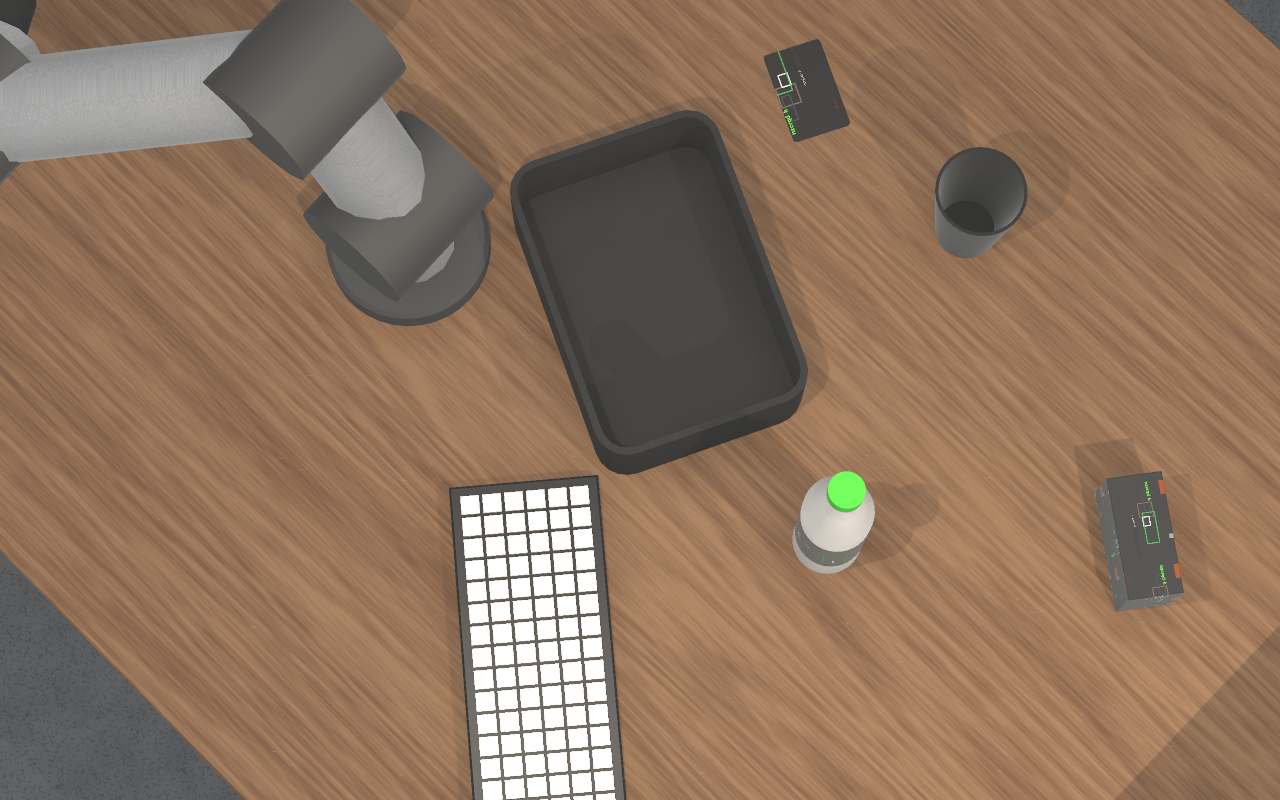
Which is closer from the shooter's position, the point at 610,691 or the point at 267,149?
the point at 267,149

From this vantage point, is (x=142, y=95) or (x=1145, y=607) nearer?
(x=142, y=95)

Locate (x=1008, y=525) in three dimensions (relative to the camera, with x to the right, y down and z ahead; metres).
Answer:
(0.321, 0.109, 2.519)

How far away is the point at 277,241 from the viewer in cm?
257.1

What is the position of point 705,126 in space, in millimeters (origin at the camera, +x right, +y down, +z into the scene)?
(57, -237, 2512)

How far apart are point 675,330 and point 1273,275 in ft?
1.75

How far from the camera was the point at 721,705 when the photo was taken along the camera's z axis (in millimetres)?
2484

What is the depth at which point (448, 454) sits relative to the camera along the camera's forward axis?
8.302 ft

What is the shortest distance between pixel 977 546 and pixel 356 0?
0.74 m

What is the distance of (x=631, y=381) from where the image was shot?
2.54m

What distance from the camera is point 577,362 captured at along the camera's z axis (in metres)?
2.55

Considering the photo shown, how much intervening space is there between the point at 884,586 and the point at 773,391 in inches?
7.74

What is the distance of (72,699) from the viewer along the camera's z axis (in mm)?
3359

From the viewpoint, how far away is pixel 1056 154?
102.08 inches

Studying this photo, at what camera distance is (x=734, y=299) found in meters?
2.56
